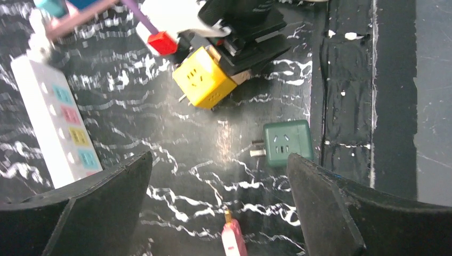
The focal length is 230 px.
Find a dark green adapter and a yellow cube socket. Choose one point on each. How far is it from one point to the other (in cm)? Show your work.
Dark green adapter: at (286, 134), depth ≈ 29.1 cm
Yellow cube socket: at (203, 81), depth ≈ 31.1 cm
Offset across the image ≈ 12.8 cm
Depth offset = 31.1 - 29.1 = 2.0 cm
Total distance = sqrt(offset across the image^2 + depth offset^2) = sqrt(12.8^2 + 2.0^2) = 13.0 cm
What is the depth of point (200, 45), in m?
0.393
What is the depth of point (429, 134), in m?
0.310
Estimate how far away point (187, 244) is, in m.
0.353
